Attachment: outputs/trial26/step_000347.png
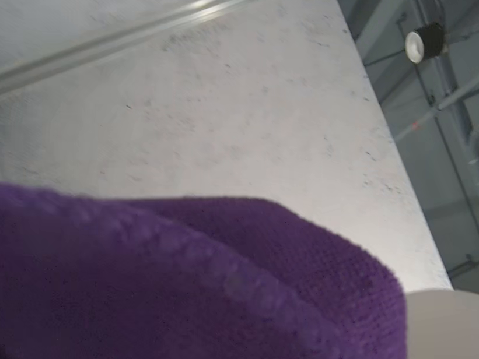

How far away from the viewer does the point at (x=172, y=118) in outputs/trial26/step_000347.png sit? 77.7 centimetres.
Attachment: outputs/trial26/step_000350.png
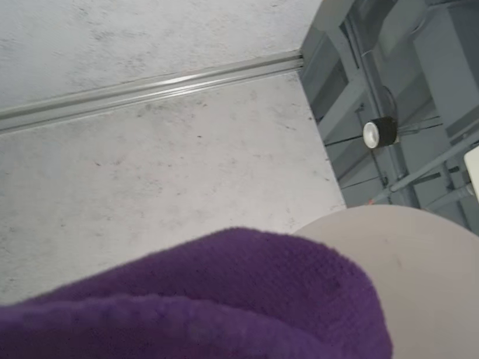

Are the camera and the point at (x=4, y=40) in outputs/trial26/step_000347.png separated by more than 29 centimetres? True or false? True.
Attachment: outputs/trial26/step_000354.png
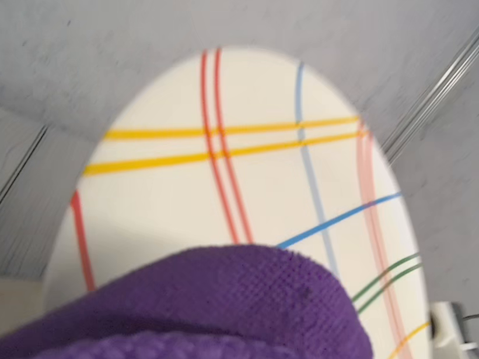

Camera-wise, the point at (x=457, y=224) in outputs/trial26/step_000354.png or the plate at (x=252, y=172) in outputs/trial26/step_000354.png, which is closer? The plate at (x=252, y=172) in outputs/trial26/step_000354.png.
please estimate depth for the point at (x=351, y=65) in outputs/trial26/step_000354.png 73.6 centimetres.
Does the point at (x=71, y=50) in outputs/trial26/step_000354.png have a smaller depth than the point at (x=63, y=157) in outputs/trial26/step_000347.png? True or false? True.
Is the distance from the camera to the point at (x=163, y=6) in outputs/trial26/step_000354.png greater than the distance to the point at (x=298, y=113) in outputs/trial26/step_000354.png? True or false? True.
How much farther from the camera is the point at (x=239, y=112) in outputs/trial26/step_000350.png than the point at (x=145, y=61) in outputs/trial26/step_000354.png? 25.4 centimetres.
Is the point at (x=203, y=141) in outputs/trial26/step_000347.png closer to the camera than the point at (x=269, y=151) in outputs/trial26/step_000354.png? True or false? False.
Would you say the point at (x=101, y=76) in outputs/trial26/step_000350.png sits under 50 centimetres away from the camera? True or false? False.
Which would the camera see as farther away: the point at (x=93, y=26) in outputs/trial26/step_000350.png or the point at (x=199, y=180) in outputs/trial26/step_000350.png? The point at (x=199, y=180) in outputs/trial26/step_000350.png.
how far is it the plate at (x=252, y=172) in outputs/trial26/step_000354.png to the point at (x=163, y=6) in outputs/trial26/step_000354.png 45.5 centimetres.
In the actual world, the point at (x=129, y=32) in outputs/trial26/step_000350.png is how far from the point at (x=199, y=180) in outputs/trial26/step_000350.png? 26.6 centimetres.
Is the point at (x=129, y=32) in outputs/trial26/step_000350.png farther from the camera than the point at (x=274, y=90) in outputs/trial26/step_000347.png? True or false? False.
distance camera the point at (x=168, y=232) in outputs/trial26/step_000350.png 76.5 centimetres.
